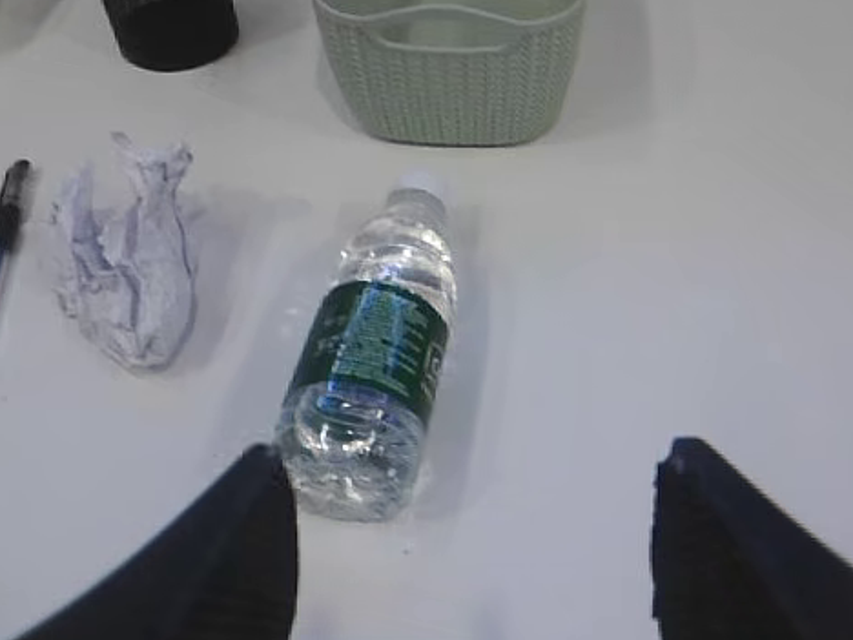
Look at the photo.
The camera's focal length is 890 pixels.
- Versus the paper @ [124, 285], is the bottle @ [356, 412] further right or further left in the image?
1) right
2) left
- 1) right
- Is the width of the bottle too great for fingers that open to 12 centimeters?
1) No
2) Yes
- 1) No
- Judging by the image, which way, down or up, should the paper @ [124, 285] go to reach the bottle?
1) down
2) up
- 1) down
